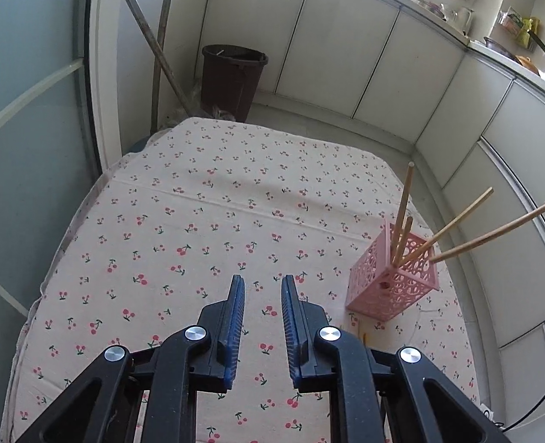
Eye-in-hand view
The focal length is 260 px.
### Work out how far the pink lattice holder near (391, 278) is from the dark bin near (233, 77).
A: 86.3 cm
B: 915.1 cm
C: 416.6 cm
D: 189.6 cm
A

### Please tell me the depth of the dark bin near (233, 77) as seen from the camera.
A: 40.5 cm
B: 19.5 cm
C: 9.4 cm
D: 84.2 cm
D

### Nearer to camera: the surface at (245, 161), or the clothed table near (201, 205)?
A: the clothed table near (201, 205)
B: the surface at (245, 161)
A

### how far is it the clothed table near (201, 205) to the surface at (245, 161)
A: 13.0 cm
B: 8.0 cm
A

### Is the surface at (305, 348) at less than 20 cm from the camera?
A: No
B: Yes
B

